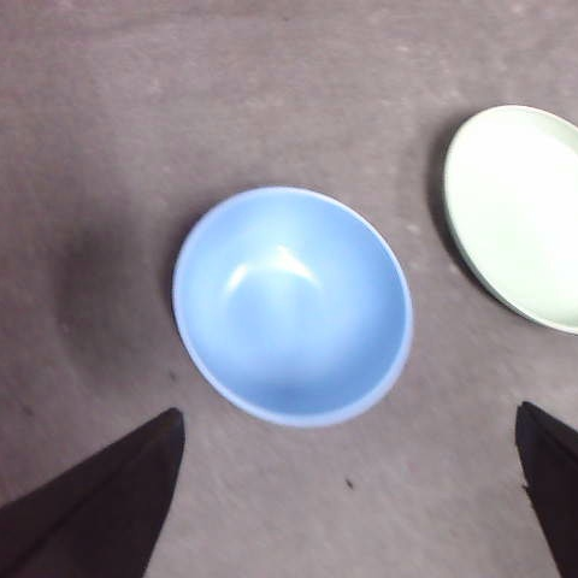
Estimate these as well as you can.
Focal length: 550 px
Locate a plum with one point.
No plum in view, so I can't say.
